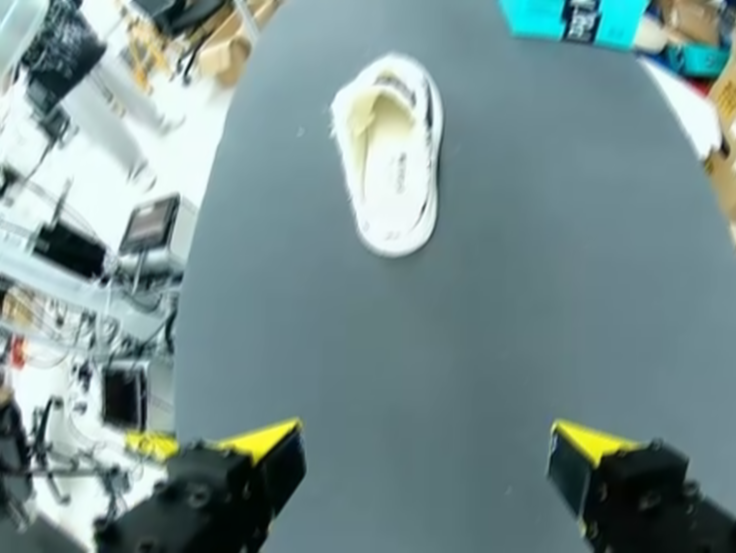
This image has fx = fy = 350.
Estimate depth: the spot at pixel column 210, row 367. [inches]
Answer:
It's 13.8 inches away.
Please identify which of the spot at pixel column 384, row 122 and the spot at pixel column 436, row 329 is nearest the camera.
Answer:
The spot at pixel column 436, row 329 is closer to the camera.
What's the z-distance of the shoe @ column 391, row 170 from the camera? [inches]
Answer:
Depth: 13.8 inches.
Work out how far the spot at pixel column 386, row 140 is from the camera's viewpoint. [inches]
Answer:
Roughly 14.4 inches from the viewpoint.
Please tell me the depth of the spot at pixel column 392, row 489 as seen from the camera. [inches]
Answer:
Looks like 10.6 inches.
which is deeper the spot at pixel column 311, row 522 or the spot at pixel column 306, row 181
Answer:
The spot at pixel column 306, row 181, it's more distant.
